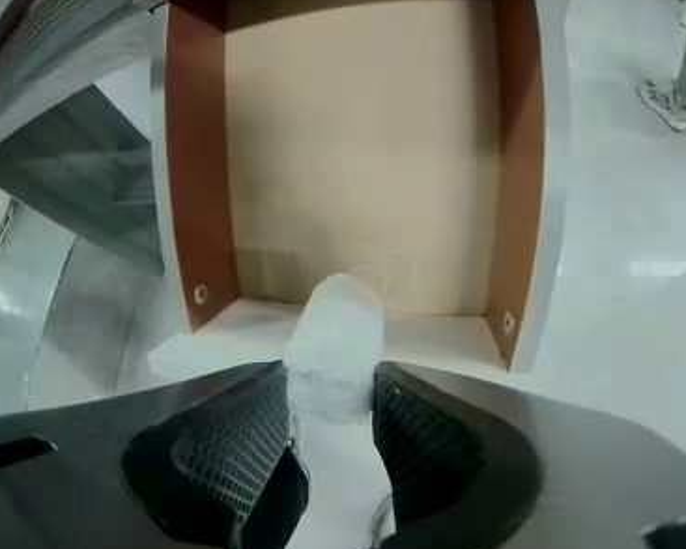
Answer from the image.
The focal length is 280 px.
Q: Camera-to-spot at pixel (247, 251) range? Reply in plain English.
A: 185 mm, roughly.
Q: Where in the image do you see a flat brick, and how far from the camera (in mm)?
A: I don't see the flat brick anywhere in the frame.
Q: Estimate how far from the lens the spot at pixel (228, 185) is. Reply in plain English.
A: Roughly 169 mm.
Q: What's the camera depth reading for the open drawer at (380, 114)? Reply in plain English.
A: 136 mm from the camera.
